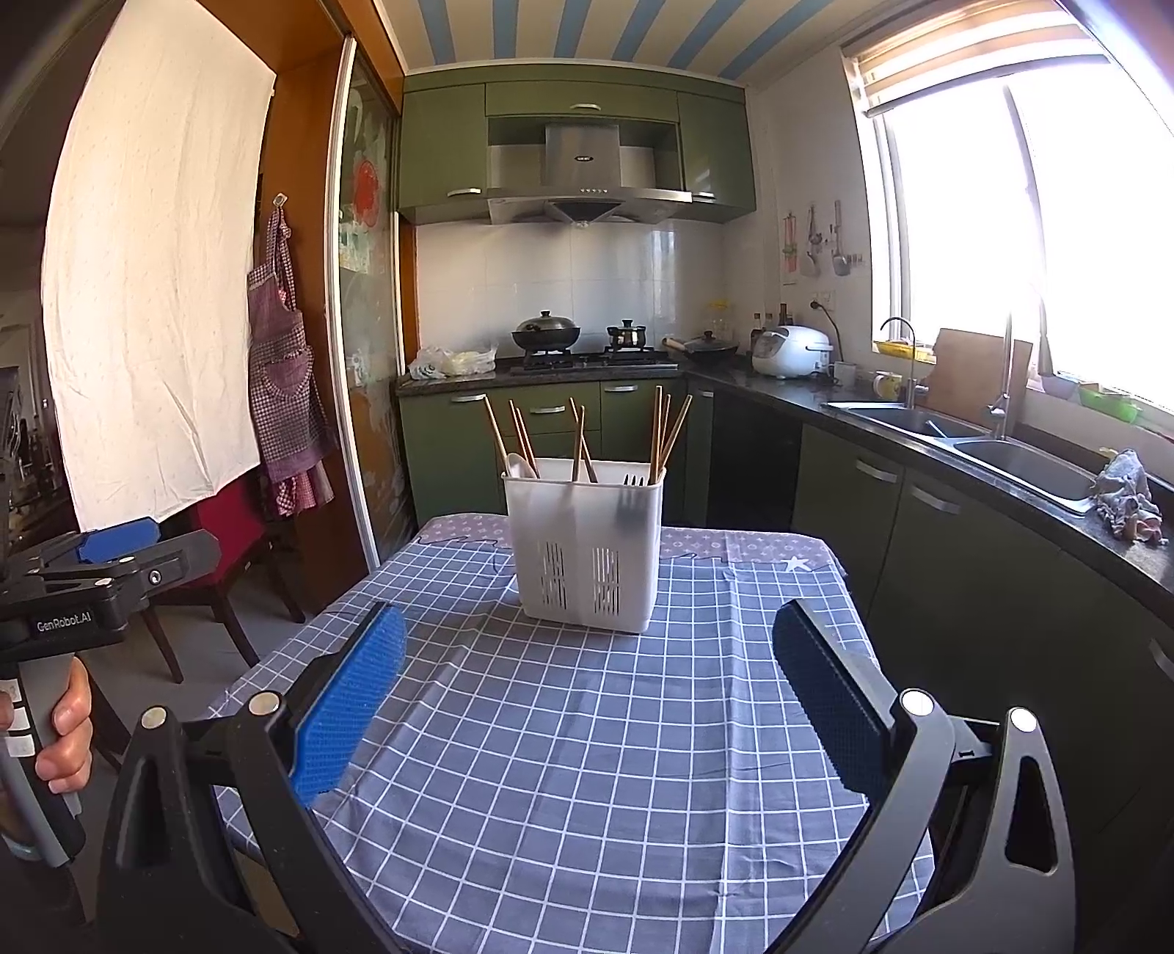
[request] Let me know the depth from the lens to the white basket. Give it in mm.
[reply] 404
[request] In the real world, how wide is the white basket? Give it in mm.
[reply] 139
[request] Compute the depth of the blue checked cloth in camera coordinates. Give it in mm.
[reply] 265
